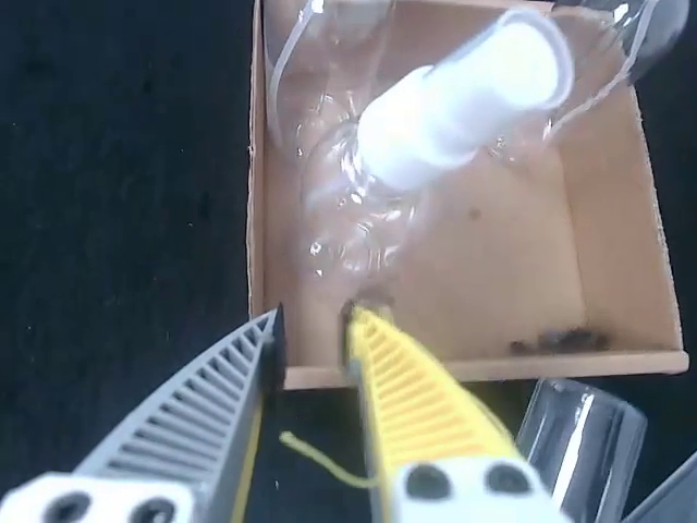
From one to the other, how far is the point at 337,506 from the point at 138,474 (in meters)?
0.135

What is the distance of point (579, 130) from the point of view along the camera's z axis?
0.238 meters

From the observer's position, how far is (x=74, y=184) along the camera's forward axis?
0.693ft

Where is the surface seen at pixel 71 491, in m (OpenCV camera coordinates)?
(-0.037, 0.033, 0.069)

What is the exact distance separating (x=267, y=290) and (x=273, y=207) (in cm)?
3.8

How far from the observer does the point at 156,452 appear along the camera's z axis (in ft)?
0.263

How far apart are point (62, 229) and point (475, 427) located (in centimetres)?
18.6

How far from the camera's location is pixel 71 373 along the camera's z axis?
0.193 m

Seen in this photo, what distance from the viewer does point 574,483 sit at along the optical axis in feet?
0.593

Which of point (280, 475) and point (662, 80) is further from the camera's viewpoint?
point (662, 80)

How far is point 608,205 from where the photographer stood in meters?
0.220

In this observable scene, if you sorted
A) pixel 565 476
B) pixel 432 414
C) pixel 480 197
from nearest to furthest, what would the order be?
pixel 432 414 < pixel 565 476 < pixel 480 197

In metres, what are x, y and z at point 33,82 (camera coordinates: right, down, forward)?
(-0.133, -0.076, 0.219)

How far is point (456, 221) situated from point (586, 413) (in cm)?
9.5

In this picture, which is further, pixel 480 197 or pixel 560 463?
pixel 480 197

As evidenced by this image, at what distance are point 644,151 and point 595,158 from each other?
26mm

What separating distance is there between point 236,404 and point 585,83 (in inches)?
7.33

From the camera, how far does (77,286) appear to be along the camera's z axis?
0.660 ft

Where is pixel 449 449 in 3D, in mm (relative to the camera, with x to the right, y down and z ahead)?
(19, 32, 82)

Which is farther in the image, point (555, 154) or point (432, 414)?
point (555, 154)

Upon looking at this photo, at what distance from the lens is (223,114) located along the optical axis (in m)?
0.228

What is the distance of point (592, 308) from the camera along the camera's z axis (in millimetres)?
225

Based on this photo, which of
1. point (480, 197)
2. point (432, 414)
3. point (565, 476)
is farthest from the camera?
point (480, 197)
